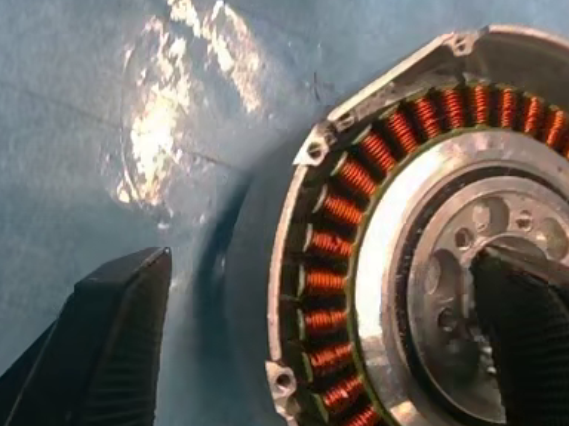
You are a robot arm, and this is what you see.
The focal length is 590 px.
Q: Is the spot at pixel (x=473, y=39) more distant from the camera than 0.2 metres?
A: No
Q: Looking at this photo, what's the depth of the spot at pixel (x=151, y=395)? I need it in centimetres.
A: 8.5 centimetres
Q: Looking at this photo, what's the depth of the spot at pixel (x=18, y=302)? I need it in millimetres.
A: 103 millimetres
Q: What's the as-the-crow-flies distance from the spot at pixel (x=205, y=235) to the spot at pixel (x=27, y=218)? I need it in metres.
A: 0.035 metres
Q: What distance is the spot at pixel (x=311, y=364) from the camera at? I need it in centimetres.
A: 10.0 centimetres
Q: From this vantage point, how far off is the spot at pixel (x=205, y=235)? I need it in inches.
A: 4.8 inches
